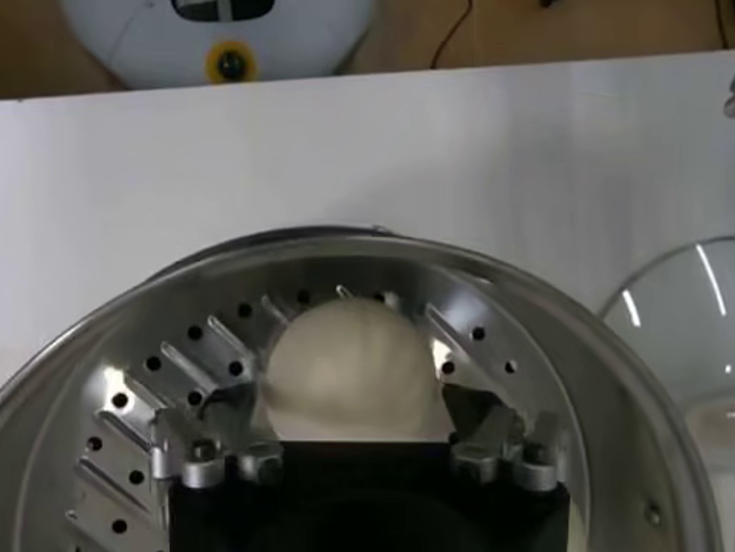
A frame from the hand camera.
What's the 3D distance the spot at pixel 54,138 to the perforated tray at pixel 141,405? Tell me briefly.
The distance is about 8.8 in.
In three-dimensional space, how far apart are the spot at pixel 456,217 and the spot at pixel 576,404? Tell me briefly.
Looks like 7.3 in.
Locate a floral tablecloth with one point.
I can't see the floral tablecloth here.
